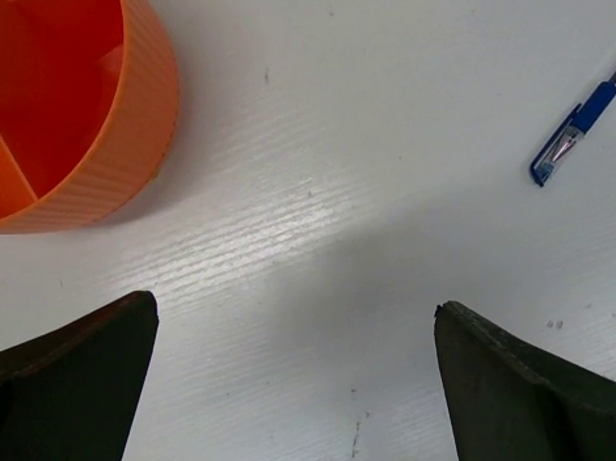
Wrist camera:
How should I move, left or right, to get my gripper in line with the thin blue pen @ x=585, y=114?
Right.

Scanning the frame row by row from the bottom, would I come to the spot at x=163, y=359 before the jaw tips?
Yes.

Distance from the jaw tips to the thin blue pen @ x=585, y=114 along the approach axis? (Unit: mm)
Approx. 151 mm.

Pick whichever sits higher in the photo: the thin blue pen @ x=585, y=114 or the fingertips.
The thin blue pen @ x=585, y=114.

